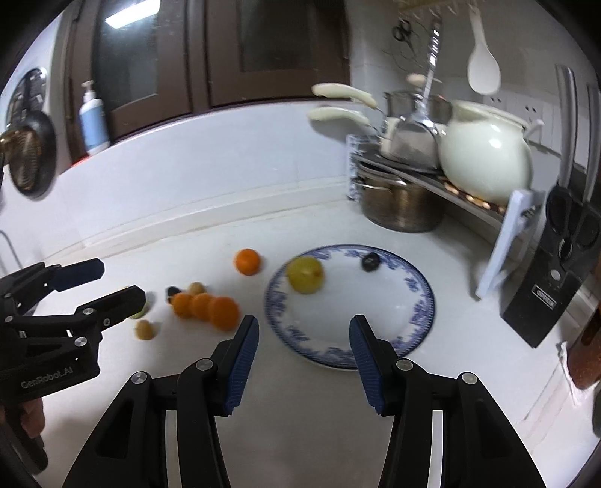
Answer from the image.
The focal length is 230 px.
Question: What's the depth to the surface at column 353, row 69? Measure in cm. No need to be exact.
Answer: approximately 43 centimeters

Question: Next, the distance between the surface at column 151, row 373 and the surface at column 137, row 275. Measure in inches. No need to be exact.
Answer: approximately 9 inches

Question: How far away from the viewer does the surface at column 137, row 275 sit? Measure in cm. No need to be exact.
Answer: approximately 35 centimeters

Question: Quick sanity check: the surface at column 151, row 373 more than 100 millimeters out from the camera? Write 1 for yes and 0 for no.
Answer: 1

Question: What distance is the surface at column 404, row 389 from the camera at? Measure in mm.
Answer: approximately 61 millimeters

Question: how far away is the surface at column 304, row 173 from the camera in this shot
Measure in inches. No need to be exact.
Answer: approximately 20 inches

